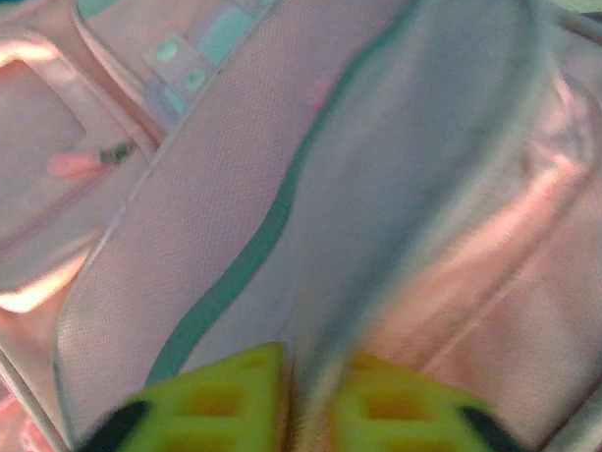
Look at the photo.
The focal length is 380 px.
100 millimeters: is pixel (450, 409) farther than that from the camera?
No.
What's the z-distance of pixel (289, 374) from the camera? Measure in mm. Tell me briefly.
It's roughly 76 millimeters from the lens.
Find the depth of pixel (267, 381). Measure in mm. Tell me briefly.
I'd say 70 millimeters.
